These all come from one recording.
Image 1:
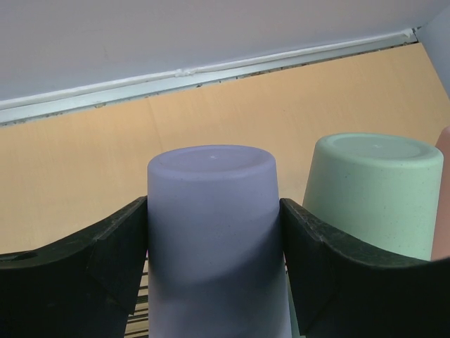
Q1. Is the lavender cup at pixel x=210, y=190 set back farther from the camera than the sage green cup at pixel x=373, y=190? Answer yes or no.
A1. no

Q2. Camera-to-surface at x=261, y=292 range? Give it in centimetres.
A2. 12.4 cm

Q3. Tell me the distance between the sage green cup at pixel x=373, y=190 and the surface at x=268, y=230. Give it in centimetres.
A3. 5.4 cm

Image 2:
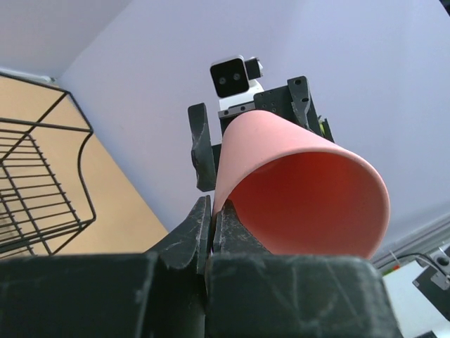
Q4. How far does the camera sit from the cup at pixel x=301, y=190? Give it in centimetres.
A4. 19.3 cm

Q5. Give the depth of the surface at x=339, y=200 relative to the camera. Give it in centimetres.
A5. 16.0 cm

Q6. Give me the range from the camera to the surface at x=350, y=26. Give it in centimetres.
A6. 67.4 cm

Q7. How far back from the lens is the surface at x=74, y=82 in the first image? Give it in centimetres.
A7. 42.5 cm

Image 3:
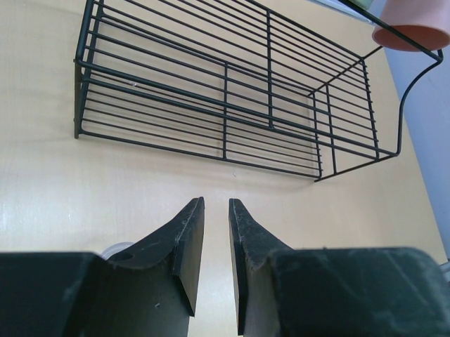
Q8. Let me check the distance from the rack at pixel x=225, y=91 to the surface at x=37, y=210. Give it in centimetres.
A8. 32.6 cm

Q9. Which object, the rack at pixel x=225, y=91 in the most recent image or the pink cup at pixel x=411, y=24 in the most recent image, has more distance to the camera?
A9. the rack

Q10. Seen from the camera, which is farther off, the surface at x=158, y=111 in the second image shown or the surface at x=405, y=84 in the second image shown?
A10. the surface at x=158, y=111 in the second image shown

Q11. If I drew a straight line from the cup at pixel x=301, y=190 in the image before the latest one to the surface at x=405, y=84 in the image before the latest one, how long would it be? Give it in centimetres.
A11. 65.0 cm

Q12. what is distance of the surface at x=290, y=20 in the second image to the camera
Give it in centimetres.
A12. 70.7 cm

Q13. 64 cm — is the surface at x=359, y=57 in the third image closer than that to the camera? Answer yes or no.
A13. yes

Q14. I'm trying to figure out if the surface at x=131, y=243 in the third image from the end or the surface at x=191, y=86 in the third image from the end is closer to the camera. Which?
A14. the surface at x=131, y=243 in the third image from the end

